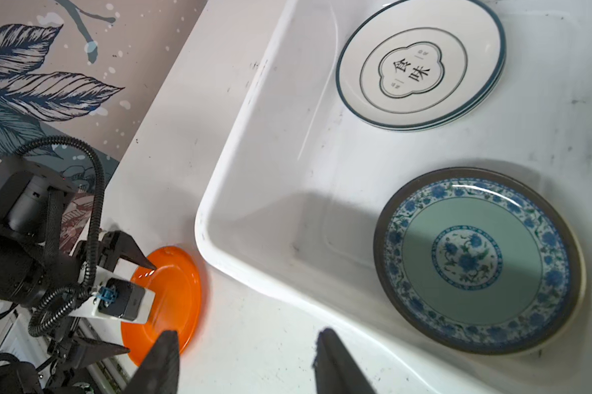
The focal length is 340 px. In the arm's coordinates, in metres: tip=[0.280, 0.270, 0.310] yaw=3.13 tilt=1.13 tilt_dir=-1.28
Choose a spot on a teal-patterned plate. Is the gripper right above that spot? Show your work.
Teal-patterned plate: at (478, 260)
Going straight down, the gripper lands at: (421, 370)
Error right in the image ≈ 0.070 m
Error up in the image ≈ 0.077 m
Image right, in the arm's axes = (cos(yaw), sin(yaw)) = (cos(3.13), sin(3.13)) = (-1.000, 0.012)
Image up, in the arm's axes = (-sin(yaw), cos(yaw)) = (-0.012, -1.000)
Move = error right × image right + error up × image up = 0.070 × (-1.000, 0.012) + 0.077 × (-0.012, -1.000) = (-0.071, -0.076) m
New position = tip + move = (0.280, 0.270) + (-0.071, -0.076) = (0.209, 0.194) m
Distance to move = √((-0.071)² + (-0.076)²) = 0.104 m
Lined up (within 0.02 m)? 0.104 ≥ 0.02, so no
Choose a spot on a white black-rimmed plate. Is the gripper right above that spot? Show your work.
White black-rimmed plate: at (421, 60)
Going straight down, the gripper lands at: (421, 370)
Error right in the image ≈ 0.084 m
Error up in the image ≈ 0.297 m
Image right, in the arm's axes = (cos(yaw), sin(yaw)) = (cos(3.13), sin(3.13)) = (-1.000, 0.012)
Image up, in the arm's axes = (-sin(yaw), cos(yaw)) = (-0.012, -1.000)
Move = error right × image right + error up × image up = 0.084 × (-1.000, 0.012) + 0.297 × (-0.012, -1.000) = (-0.088, -0.296) m
New position = tip + move = (0.280, 0.270) + (-0.088, -0.296) = (0.192, -0.026) m
Distance to move = √((-0.088)² + (-0.296)²) = 0.309 m
Lined up (within 0.02 m)? 0.309 ≥ 0.02, so no
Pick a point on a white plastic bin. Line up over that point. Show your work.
White plastic bin: at (252, 106)
Going straight down, the gripper lands at: (421, 370)
Error right in the image ≈ -0.082 m
Error up in the image ≈ 0.219 m
Image right, in the arm's axes = (cos(yaw), sin(yaw)) = (cos(3.13), sin(3.13)) = (-1.000, 0.012)
Image up, in the arm's axes = (-sin(yaw), cos(yaw)) = (-0.012, -1.000)
Move = error right × image right + error up × image up = -0.082 × (-1.000, 0.012) + 0.219 × (-0.012, -1.000) = (0.079, -0.220) m
New position = tip + move = (0.280, 0.270) + (0.079, -0.220) = (0.359, 0.050) m
Distance to move = √(0.079² + (-0.220)²) = 0.234 m
Already lined up (within 0.02 m)? 0.234 ≥ 0.02, so no
